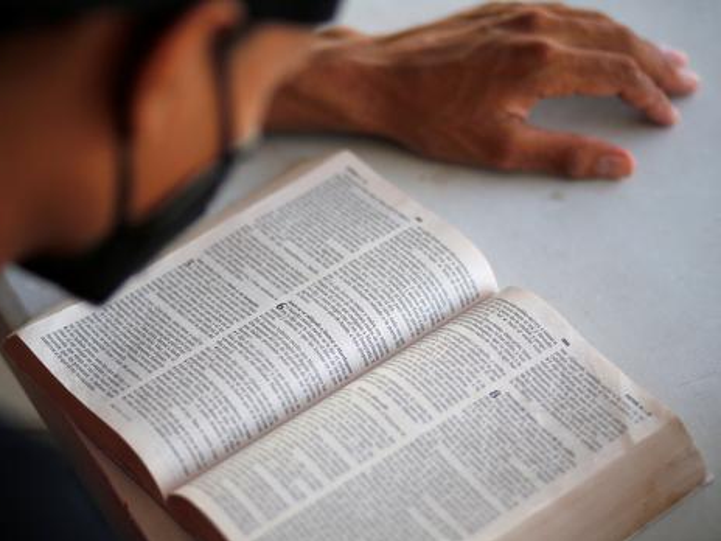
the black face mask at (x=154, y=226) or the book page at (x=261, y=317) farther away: The book page
